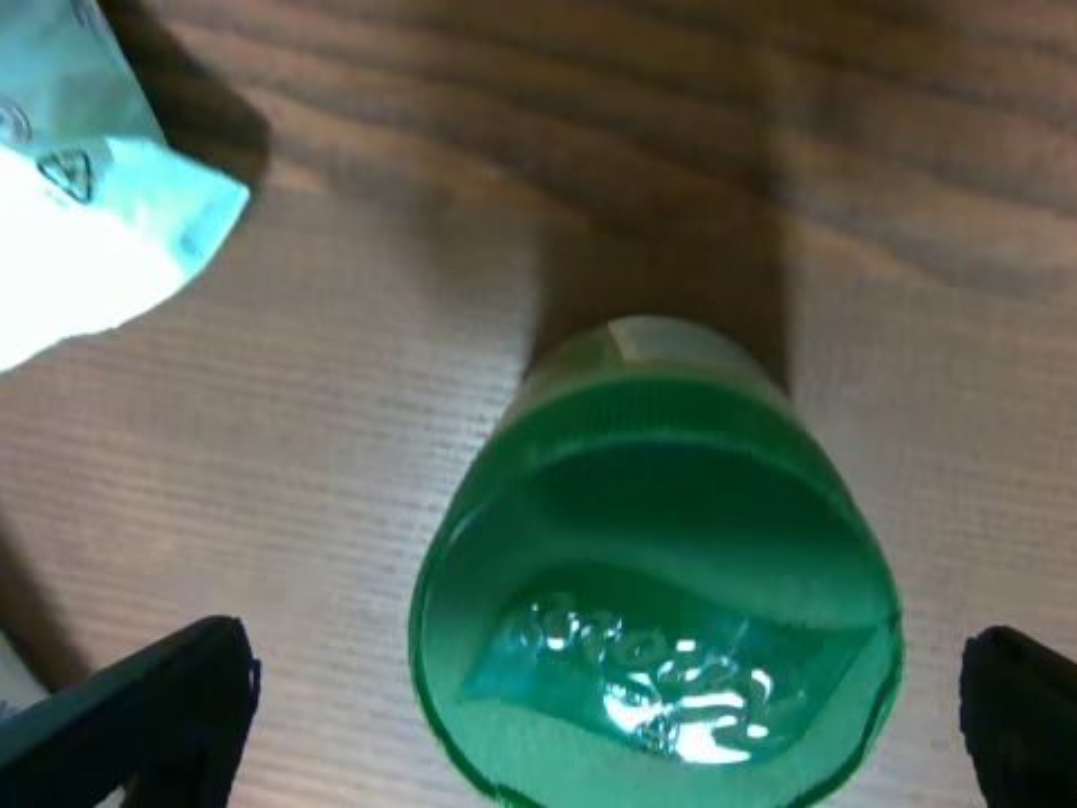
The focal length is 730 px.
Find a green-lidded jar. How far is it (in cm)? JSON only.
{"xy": [656, 627], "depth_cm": 9.5}
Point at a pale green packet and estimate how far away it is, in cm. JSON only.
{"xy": [61, 223], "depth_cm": 13.3}
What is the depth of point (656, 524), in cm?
9.2
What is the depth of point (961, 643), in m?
0.189
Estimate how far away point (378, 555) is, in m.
0.188
